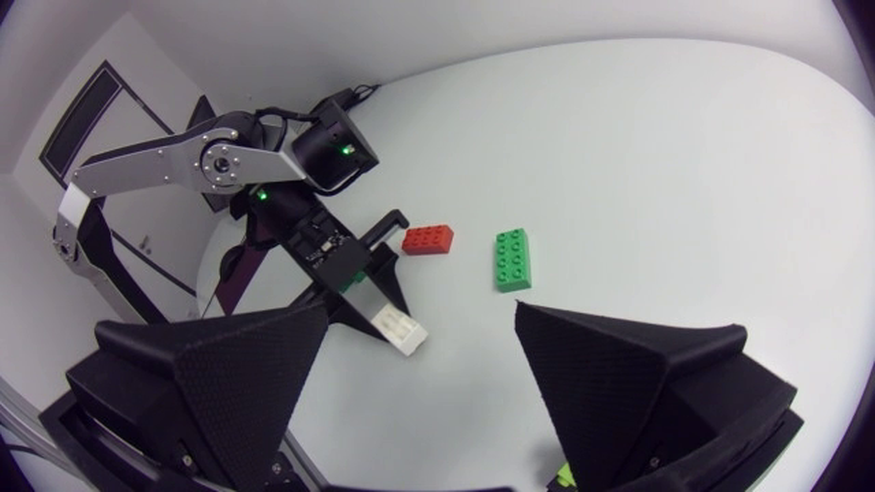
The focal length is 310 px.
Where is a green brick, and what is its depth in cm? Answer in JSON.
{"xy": [512, 241], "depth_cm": 31.7}
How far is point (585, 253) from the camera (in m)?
0.280
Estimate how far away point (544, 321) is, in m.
0.088
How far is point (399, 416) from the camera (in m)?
0.283
